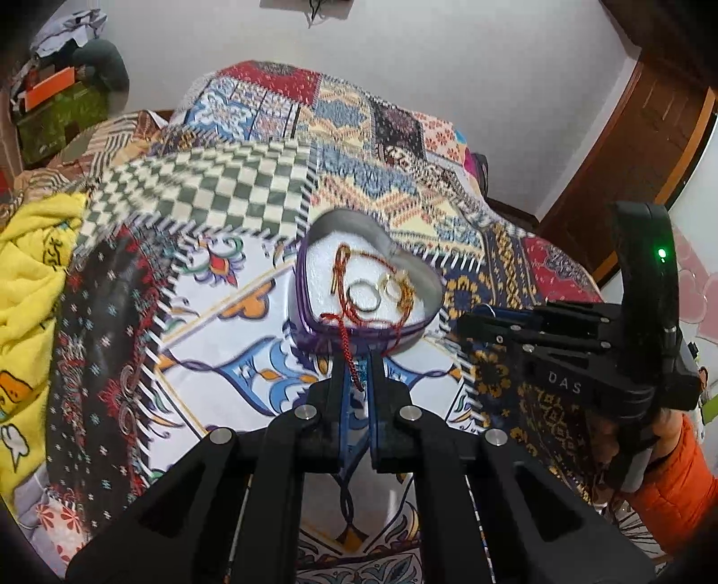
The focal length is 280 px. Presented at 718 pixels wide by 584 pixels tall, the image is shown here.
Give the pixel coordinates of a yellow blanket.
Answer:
[27, 315]

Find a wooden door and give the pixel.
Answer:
[637,148]

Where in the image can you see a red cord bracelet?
[346, 333]

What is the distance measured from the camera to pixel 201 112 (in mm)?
343

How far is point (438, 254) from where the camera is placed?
230 millimetres

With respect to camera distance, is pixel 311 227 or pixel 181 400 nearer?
pixel 181 400

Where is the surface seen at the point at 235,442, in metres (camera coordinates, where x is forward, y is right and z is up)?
(0.065, -0.036, -0.044)

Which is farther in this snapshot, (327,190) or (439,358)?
(327,190)

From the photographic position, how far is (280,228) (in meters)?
0.207

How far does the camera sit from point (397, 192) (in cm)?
25.5

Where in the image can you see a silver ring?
(365, 298)

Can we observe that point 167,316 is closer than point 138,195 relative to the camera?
Yes

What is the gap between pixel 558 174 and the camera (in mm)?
1609

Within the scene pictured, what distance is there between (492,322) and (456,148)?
680 millimetres

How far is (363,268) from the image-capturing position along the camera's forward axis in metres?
0.181

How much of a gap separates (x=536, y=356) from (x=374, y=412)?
0.296 ft

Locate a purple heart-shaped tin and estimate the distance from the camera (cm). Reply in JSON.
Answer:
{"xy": [310, 315], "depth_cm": 13.9}

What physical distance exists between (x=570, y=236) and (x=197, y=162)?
7.126 feet

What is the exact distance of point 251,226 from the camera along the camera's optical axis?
195mm

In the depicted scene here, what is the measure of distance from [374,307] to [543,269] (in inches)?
10.33

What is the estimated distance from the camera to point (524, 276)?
0.277m

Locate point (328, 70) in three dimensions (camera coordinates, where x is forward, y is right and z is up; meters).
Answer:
(1.024, -0.155, 1.060)
